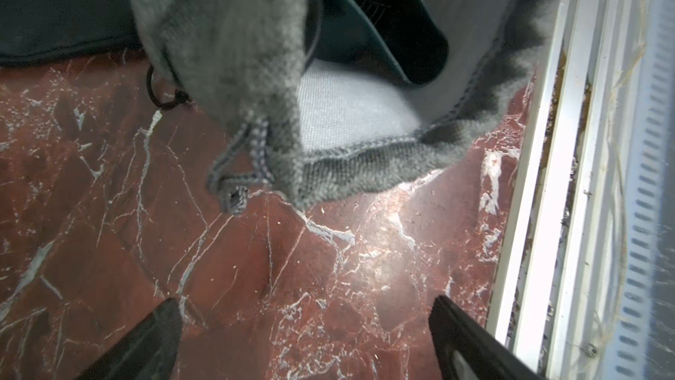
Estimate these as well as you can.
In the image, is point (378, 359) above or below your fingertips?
Below.

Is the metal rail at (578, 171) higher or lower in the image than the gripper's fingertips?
Higher.

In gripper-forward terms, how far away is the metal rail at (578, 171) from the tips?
~14.3 centimeters.

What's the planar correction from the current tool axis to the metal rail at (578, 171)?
Right 24.8 centimeters, down 2.6 centimeters.

